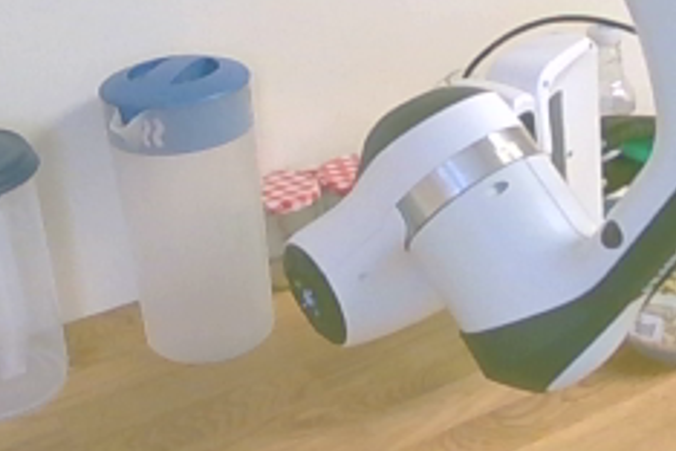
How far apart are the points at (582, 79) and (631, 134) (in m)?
0.09
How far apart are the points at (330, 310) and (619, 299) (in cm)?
18.0
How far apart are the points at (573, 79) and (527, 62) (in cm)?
3.5
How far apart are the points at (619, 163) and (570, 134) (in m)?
0.08
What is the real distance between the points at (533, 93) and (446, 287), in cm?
17.2
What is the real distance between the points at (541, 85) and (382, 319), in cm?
18.9
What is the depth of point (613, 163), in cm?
84.3
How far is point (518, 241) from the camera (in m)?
0.61
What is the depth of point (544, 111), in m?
0.75
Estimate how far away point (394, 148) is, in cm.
64.0
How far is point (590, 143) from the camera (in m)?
0.80
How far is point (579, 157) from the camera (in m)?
0.80
